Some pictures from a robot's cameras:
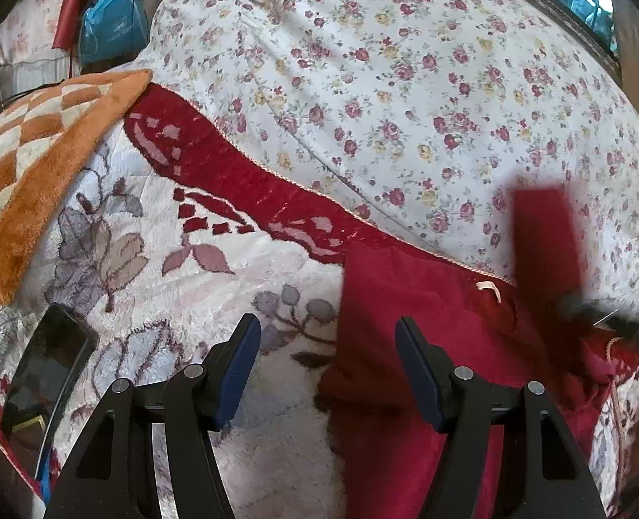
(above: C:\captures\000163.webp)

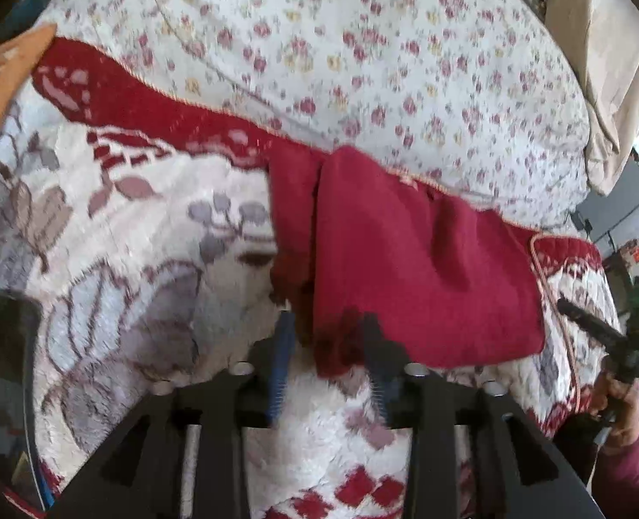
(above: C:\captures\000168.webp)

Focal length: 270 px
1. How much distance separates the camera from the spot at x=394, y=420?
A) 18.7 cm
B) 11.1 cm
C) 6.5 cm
C
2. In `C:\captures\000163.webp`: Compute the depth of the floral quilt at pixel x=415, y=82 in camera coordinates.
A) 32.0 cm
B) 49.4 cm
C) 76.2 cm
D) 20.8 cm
A
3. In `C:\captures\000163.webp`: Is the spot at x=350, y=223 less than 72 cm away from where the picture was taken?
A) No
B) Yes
B
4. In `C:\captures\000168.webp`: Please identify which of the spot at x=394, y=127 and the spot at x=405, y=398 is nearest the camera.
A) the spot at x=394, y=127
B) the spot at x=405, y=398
B
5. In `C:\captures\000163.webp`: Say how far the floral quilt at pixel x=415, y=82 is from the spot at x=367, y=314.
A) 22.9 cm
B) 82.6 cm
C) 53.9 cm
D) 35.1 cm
D
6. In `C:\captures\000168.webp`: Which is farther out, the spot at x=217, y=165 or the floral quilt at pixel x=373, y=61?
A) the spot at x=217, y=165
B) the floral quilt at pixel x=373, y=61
B
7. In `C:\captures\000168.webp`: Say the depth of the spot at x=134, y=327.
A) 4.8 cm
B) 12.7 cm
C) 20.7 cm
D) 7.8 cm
B
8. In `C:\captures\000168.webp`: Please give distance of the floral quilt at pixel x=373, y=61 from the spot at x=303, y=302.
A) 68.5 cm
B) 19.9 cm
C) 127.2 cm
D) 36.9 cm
D
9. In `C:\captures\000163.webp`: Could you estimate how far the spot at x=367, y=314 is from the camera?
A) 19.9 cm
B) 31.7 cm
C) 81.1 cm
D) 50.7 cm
A
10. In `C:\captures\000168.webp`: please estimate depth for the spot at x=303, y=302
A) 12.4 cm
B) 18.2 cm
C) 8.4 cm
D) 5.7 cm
B
